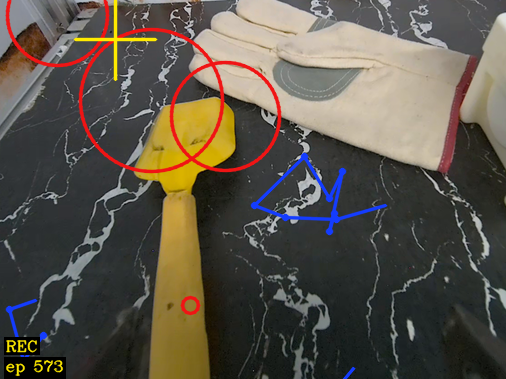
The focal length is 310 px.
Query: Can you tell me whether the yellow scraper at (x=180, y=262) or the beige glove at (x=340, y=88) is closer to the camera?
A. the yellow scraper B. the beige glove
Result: A. the yellow scraper
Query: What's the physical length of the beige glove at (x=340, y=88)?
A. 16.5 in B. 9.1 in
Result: B. 9.1 in
